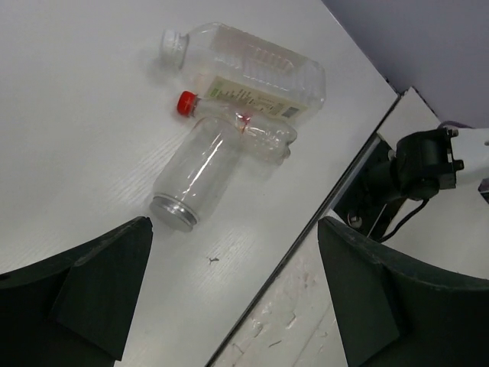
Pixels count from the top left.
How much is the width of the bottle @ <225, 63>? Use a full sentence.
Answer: The span of the bottle @ <225, 63> from edge to edge is 8.8 centimeters.
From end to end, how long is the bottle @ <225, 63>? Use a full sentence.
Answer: Based on the photo, the length of the bottle @ <225, 63> is estimated at 22.5 centimeters.
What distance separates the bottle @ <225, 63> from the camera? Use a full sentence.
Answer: The camera depth at the bottle @ <225, 63> is 36.4 centimeters.
